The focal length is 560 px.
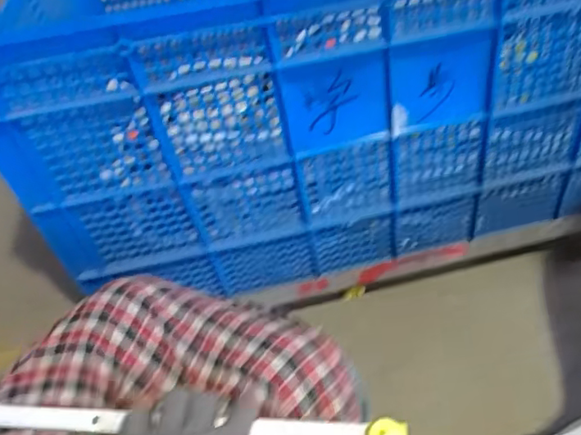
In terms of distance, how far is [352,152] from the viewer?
789 millimetres

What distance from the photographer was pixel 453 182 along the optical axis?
871 millimetres

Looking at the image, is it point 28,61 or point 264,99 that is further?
point 264,99

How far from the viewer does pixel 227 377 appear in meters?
0.462

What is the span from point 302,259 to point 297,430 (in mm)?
522

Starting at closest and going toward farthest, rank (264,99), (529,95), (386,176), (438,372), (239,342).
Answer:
(239,342) → (264,99) → (529,95) → (386,176) → (438,372)

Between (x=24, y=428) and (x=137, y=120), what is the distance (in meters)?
0.370

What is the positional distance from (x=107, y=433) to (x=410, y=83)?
533 mm

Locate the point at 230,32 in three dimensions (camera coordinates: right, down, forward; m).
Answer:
(-0.064, -0.205, 0.617)

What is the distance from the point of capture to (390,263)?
955 millimetres

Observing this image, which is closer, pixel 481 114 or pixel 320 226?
pixel 481 114

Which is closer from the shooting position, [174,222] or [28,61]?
[28,61]

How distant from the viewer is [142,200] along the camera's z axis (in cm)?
78.4

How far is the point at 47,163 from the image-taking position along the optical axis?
72.6 centimetres

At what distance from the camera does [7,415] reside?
46.4 cm

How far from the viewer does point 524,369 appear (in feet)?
3.004

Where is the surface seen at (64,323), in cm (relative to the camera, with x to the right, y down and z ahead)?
(-19.1, 8.9, 50.4)

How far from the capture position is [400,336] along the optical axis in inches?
39.66

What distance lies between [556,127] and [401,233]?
29.7cm

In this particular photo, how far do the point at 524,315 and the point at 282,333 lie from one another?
633mm

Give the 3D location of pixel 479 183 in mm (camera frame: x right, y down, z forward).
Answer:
(308, -56, 881)

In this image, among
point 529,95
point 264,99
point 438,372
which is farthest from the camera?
point 438,372

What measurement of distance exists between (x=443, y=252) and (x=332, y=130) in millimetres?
334
